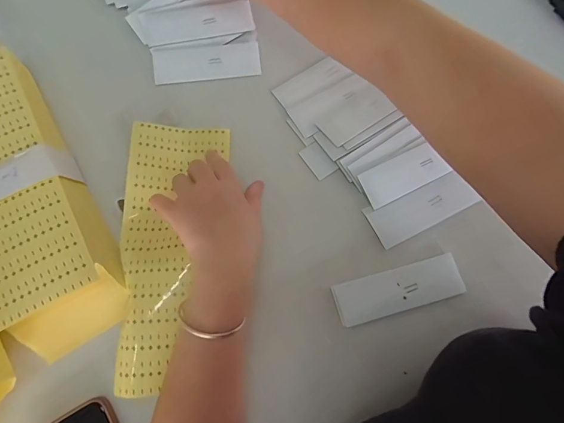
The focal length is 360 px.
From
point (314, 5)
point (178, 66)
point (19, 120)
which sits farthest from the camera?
point (178, 66)

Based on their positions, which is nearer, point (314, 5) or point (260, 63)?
point (314, 5)

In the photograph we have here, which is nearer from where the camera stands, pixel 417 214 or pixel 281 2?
pixel 281 2

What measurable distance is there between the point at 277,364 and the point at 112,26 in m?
0.476

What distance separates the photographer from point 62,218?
35.6 cm

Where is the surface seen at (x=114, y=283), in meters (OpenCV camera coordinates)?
(-0.173, 0.074, 0.359)

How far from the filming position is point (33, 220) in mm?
352

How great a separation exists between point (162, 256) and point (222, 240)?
78 millimetres

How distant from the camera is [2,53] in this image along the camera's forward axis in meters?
0.405

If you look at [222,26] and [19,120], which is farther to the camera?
[222,26]

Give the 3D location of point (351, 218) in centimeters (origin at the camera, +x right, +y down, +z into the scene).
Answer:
(8.0, 0.9, 42.2)

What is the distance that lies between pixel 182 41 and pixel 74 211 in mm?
254

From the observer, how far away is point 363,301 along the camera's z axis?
0.390m

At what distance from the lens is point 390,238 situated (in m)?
0.415

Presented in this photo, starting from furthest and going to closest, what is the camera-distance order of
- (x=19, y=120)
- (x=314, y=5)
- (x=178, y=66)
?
(x=178, y=66) > (x=19, y=120) > (x=314, y=5)

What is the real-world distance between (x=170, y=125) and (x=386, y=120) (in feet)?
0.828

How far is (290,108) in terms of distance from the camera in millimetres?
451

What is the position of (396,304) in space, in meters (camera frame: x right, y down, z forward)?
(0.122, 0.100, 0.392)

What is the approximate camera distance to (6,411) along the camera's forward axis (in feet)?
1.097

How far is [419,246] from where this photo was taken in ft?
1.369

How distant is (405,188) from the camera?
1.321ft

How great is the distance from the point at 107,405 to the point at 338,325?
0.249 metres

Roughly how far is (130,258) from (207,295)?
0.109 meters
